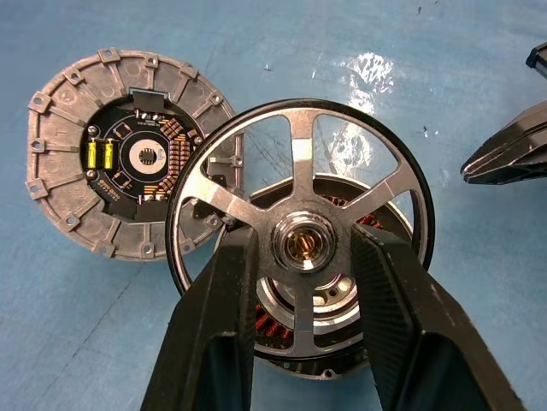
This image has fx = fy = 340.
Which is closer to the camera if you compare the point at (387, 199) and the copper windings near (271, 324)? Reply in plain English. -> The point at (387, 199).
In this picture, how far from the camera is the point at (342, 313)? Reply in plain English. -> Estimated at 142 millimetres.
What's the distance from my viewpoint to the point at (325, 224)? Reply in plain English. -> About 97 millimetres from the camera.
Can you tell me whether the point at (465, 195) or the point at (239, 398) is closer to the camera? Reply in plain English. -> Closer: the point at (239, 398)
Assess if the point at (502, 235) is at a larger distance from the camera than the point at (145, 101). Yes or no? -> yes
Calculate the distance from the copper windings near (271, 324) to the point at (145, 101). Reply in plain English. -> Looks like 117 millimetres.
